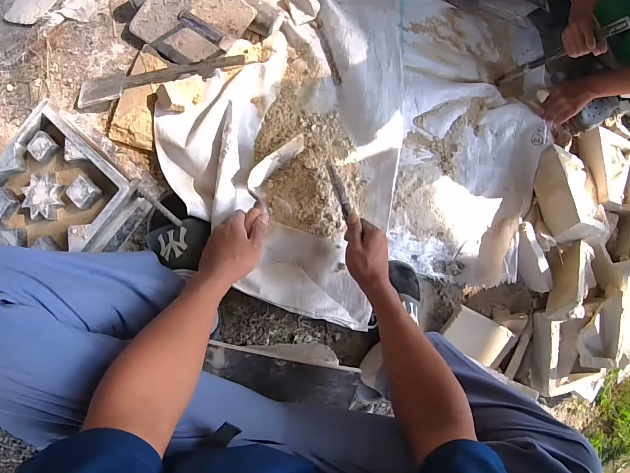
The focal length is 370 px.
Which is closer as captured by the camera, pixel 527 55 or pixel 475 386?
pixel 475 386

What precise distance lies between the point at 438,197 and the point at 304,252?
30.1cm

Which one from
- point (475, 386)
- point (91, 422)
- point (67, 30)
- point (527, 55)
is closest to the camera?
point (91, 422)

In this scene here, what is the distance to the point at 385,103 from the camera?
0.676 m

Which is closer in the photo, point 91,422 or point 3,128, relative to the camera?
point 91,422

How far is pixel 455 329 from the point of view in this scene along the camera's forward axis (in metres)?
0.729

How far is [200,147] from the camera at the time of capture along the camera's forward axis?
58.9cm

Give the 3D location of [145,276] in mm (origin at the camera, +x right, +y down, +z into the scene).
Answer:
(-229, 55, 463)

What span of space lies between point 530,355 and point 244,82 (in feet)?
2.949

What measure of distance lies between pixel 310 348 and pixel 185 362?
316 mm

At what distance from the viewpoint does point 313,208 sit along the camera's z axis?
0.662 metres

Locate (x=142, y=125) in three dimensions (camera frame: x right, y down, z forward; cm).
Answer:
(-30.2, -20.2, 58.6)

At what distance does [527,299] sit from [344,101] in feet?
2.102

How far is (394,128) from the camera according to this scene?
0.685 m

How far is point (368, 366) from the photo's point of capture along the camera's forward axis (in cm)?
65.7

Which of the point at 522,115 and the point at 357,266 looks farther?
the point at 522,115

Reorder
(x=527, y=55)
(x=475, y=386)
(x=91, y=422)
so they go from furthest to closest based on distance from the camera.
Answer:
(x=527, y=55), (x=475, y=386), (x=91, y=422)

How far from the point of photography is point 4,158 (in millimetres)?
432

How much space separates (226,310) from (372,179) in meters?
0.365

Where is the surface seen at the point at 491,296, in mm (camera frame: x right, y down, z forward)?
(420, 138, 788)

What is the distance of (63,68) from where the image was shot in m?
0.559

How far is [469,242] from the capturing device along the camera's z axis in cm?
74.1

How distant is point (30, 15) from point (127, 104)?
37.6 centimetres
